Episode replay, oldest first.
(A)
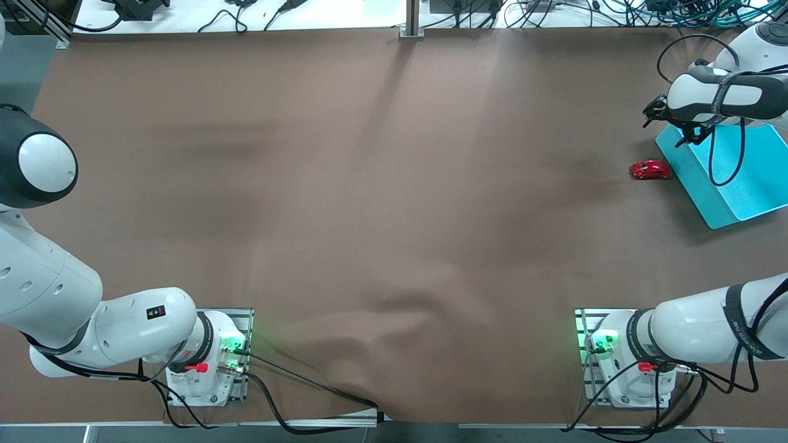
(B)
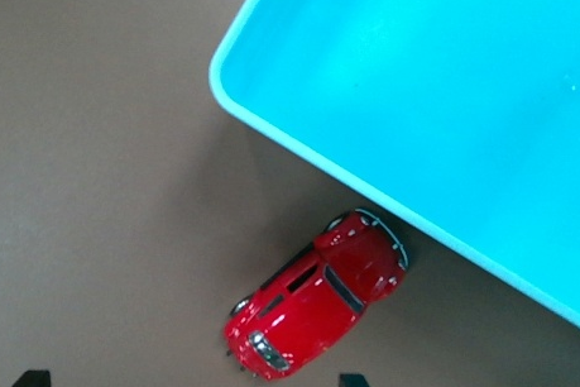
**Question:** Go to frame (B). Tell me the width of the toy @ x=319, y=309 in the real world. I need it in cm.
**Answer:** 4.6

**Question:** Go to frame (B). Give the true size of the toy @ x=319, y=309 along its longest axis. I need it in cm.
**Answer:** 11.2

